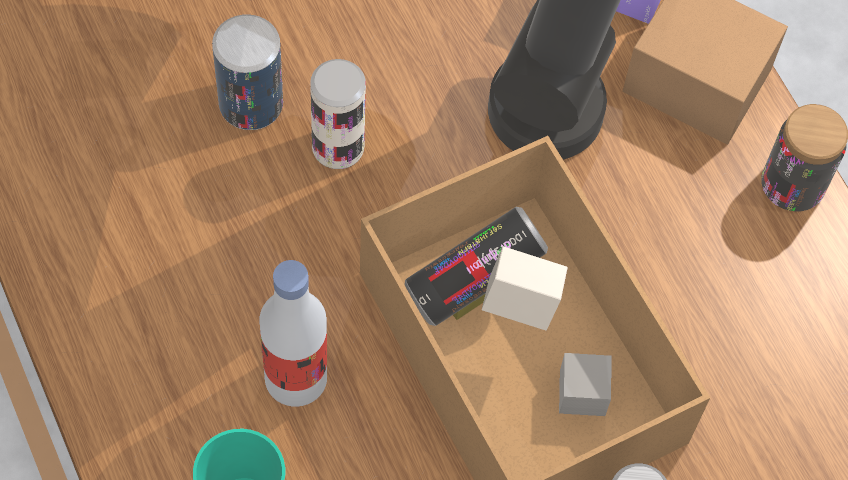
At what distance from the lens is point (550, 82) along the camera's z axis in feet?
6.076

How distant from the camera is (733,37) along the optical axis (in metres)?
1.944

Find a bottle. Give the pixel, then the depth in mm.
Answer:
[293, 338], 1711 mm

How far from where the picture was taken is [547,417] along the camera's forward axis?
6.064 ft

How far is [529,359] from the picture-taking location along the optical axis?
1874 millimetres

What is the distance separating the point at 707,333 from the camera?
6.223 ft

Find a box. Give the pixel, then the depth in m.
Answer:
(524, 288), 1.754 m

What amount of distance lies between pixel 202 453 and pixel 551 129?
0.484 metres

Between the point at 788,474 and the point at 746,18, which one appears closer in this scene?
the point at 788,474

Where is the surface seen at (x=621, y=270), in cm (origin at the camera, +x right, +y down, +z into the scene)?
(18.4, 2.8, 180.0)

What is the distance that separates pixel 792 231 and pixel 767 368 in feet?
0.505

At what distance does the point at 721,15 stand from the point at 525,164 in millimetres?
269

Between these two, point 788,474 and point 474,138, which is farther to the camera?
point 474,138

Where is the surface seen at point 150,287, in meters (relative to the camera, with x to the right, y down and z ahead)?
(-0.268, 0.047, 1.895)

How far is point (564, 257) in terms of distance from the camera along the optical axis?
192.3 centimetres

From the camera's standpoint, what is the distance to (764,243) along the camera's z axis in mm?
1943

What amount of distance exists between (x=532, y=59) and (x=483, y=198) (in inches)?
5.64

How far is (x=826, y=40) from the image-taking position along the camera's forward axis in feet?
9.868
